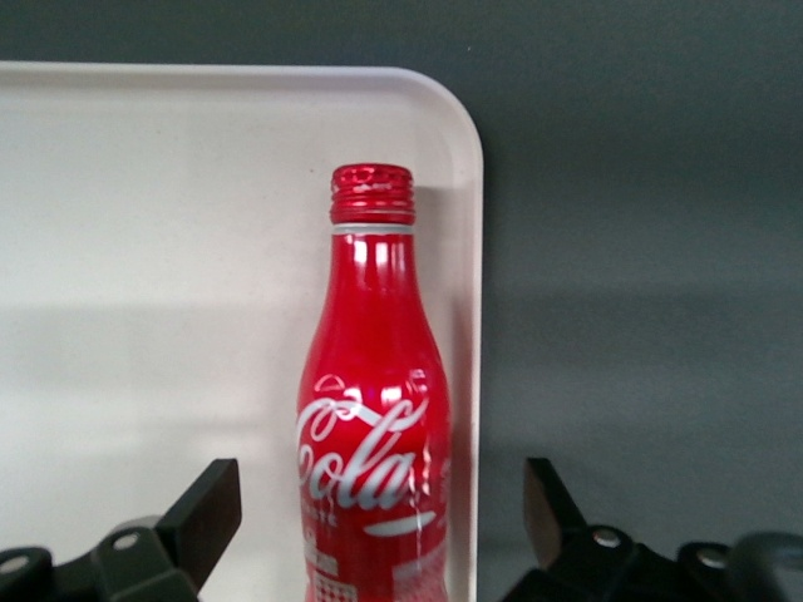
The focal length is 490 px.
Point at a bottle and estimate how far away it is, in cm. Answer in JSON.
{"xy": [372, 423], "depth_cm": 14.4}
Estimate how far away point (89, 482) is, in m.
0.192
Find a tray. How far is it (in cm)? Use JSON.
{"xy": [166, 226], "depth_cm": 18.6}
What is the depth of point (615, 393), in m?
0.199
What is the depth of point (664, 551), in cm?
20.5
